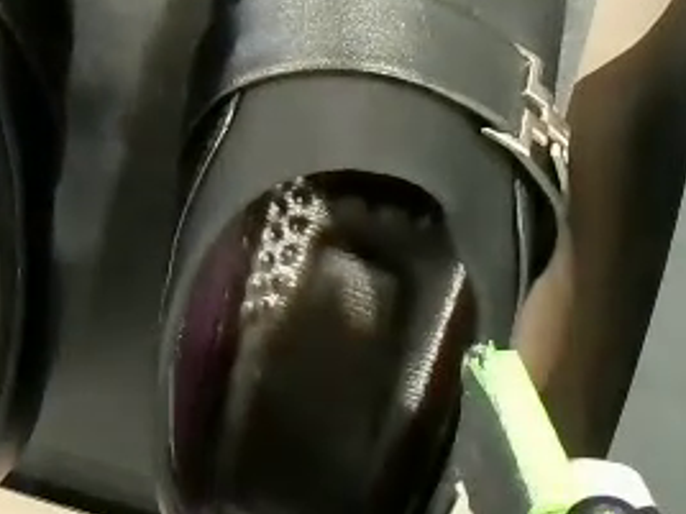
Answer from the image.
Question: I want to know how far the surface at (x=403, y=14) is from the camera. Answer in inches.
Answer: Maybe 6.4 inches.

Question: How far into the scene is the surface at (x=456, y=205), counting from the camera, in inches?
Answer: 6.2 inches.

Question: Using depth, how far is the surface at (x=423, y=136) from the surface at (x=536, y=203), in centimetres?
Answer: I get 3.3 centimetres.

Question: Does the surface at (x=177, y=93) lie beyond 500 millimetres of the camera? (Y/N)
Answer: N

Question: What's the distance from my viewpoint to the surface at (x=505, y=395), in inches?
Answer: It's roughly 5.2 inches from the lens.

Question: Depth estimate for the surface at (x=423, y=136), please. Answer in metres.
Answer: About 0.156 metres from the camera.

